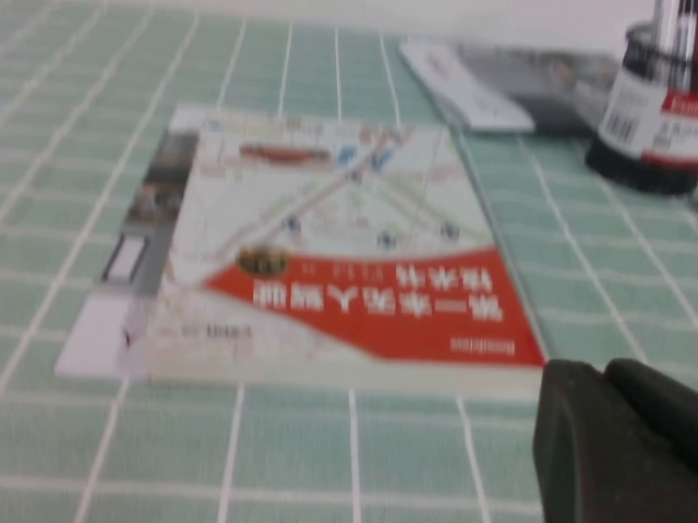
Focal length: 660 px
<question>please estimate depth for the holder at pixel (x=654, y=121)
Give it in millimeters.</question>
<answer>458 millimeters</answer>
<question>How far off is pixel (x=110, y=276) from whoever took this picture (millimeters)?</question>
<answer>345 millimeters</answer>
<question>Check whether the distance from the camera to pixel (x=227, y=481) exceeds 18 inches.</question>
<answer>No</answer>
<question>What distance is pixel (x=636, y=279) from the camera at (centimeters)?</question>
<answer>39.1 centimeters</answer>
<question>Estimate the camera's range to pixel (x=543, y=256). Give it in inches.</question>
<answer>15.8 inches</answer>
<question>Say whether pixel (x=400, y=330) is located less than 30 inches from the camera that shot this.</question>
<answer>Yes</answer>
